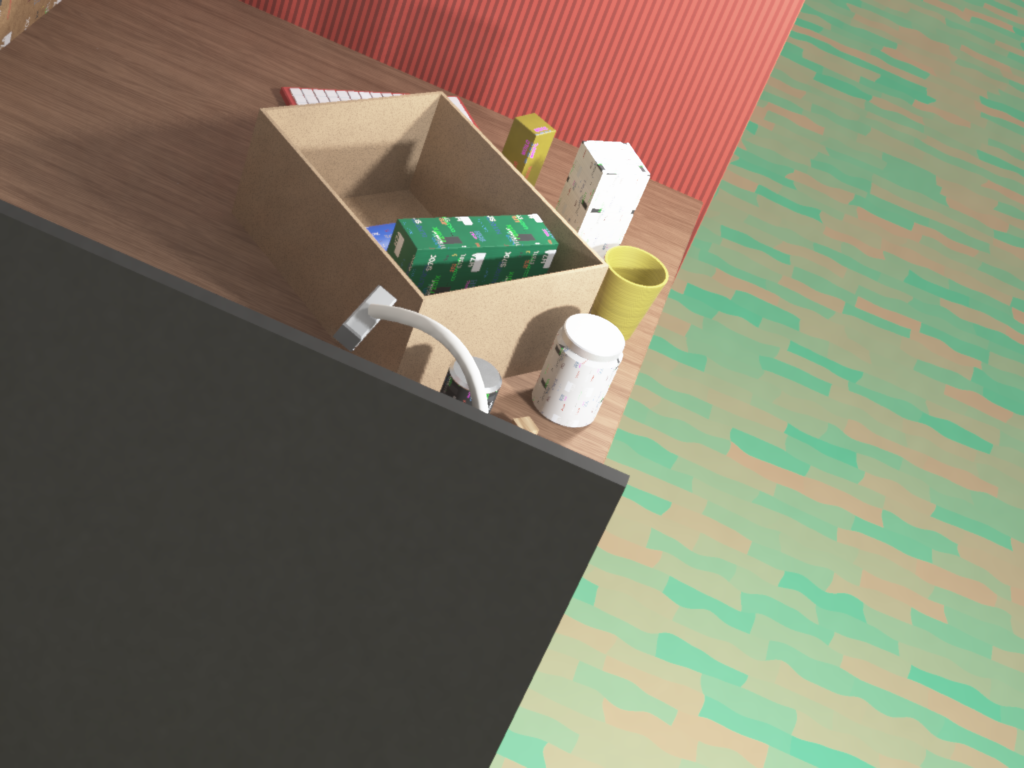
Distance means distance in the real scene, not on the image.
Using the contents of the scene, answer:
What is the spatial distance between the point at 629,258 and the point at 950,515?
1.367 m

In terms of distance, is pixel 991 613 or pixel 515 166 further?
pixel 991 613

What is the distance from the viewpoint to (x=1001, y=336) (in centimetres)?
423.3

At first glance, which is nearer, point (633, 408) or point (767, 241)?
point (633, 408)

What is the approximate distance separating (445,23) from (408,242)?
0.701 m

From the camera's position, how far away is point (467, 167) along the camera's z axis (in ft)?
8.388

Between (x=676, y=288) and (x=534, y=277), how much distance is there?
168.7 centimetres

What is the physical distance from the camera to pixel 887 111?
4953mm

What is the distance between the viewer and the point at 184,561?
203.1 cm

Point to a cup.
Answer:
[628,287]

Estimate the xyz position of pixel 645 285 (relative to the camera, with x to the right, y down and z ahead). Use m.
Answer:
(0.186, -0.137, 2.558)

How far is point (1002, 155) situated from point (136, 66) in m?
2.952

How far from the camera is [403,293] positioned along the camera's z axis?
2218 millimetres

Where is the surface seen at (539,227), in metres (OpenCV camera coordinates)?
(0.036, -0.204, 2.395)

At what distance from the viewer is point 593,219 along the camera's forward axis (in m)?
2.500

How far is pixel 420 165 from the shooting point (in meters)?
2.640

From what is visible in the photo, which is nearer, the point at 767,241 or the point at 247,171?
the point at 247,171

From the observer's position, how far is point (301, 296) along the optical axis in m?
2.397
